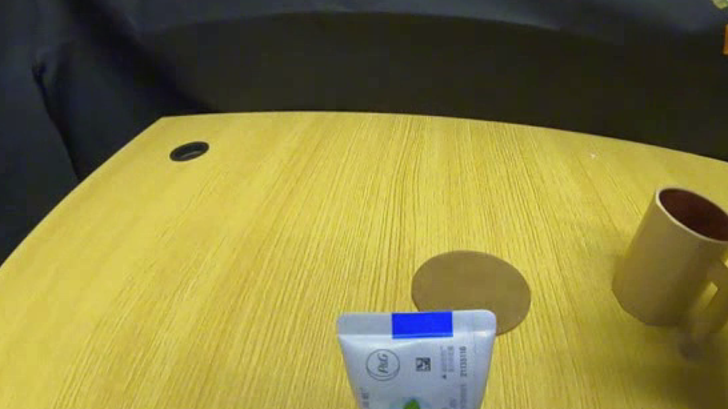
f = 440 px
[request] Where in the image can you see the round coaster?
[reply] (471,289)
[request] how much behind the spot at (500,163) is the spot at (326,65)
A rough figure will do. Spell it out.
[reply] Seventy-seven millimetres
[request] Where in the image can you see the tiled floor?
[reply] Not in view
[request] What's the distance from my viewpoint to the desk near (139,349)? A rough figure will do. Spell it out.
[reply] Two hundred ninety-one millimetres
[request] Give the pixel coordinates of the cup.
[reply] (675,259)
